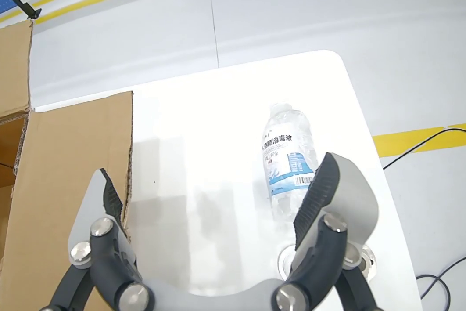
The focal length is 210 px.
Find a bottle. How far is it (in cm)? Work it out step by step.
Pixel: (286, 158)
Endpoints: (263, 166), (316, 156)
Apparent span = sqrt((316 - 263)^2 + (166 - 156)^2) = 54 px
Actual span ≈ 6.8 cm
Distance from the camera = focal length * actual span / apparent span = 210 * 6.8 / 54 = 26.4 cm
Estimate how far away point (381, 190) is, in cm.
27.9
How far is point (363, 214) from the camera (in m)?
0.081
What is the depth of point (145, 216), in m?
0.328
